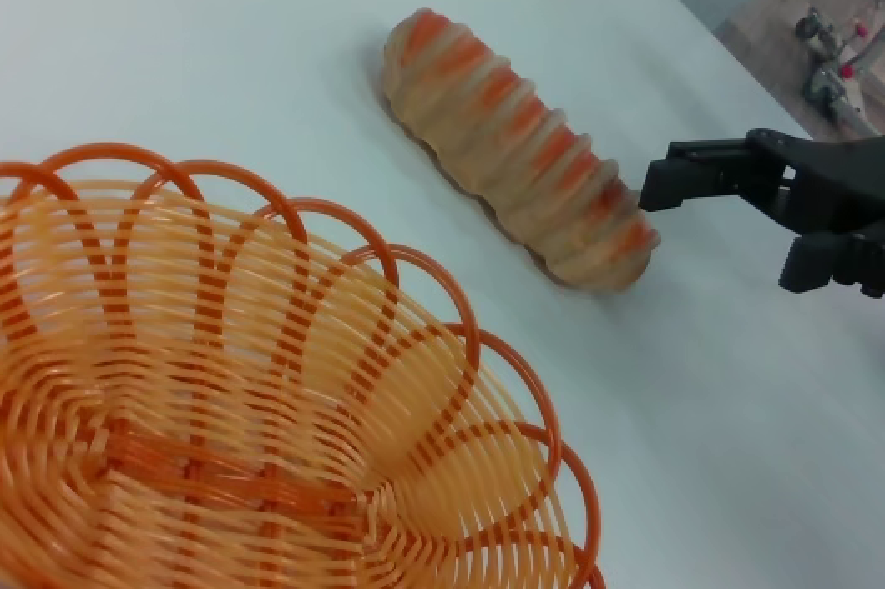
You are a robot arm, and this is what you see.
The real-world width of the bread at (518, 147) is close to 45 mm.
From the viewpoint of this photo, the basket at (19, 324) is 224 mm away.
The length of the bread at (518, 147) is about 135 mm.
